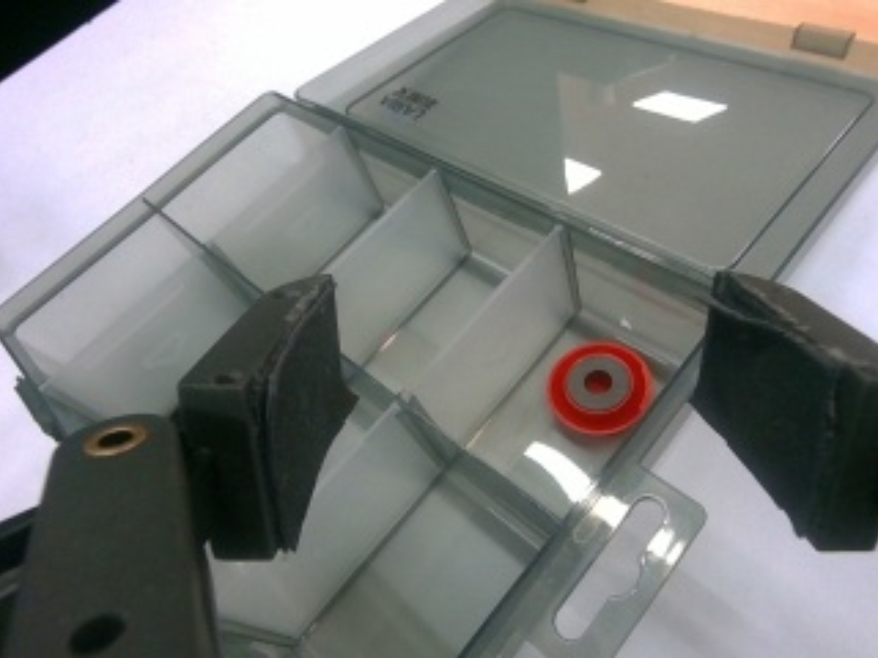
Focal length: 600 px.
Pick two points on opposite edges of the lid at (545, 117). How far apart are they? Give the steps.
True size ~ 23.6 cm
Edge pixels: (312, 82), (860, 166)
Size in the image = sqrt((860 - 312)**2 + (166 - 82)**2) = 554 px
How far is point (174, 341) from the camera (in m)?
0.199
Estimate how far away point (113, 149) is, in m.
0.322
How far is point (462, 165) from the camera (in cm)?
24.5
